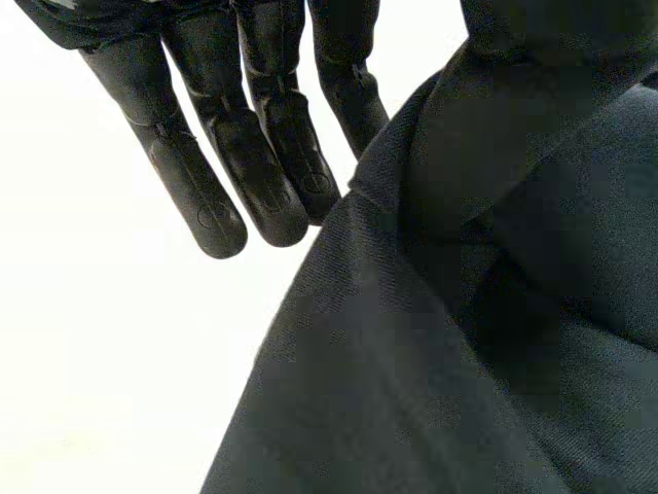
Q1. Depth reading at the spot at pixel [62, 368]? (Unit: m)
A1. 0.583 m

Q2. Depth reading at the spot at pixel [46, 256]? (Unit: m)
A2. 0.577 m

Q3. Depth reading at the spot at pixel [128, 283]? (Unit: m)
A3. 0.624 m

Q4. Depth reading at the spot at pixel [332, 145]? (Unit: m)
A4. 0.780 m

